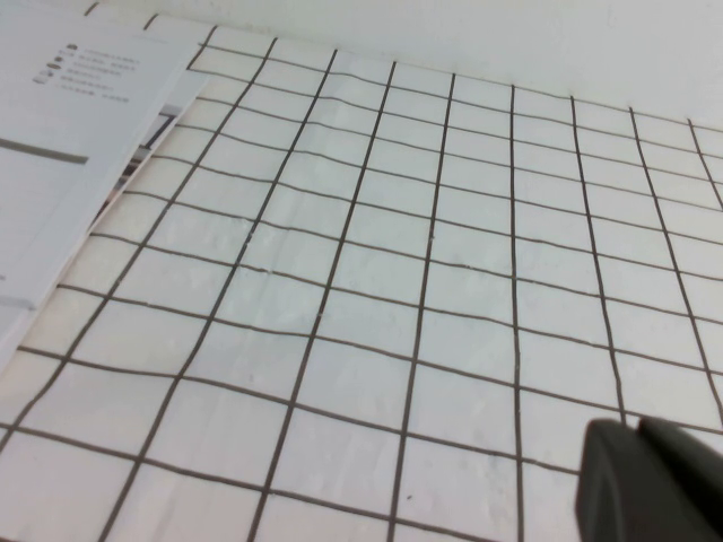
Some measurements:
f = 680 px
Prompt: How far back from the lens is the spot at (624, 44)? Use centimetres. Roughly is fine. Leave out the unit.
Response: 54

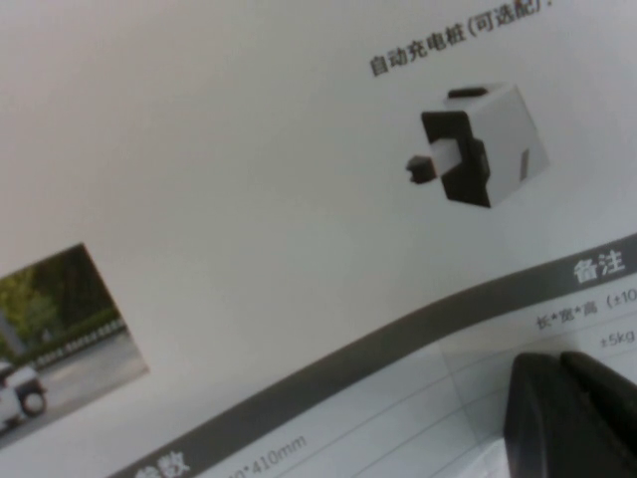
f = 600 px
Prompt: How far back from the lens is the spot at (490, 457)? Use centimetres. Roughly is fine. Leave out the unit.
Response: 12

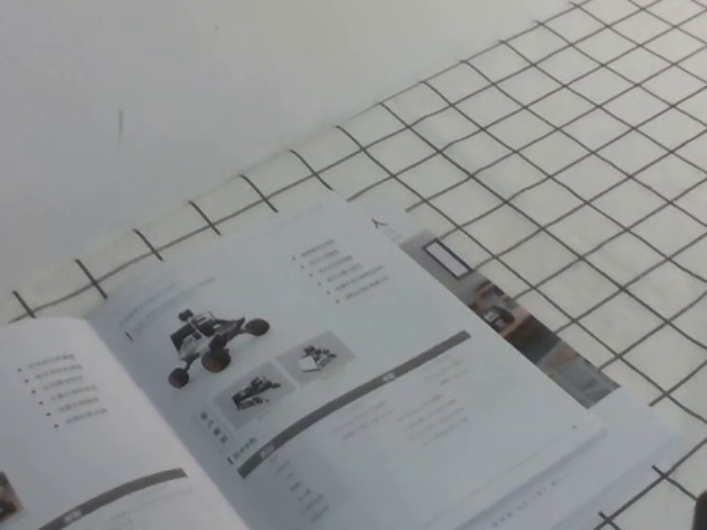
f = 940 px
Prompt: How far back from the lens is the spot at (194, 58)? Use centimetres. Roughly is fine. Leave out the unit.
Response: 65

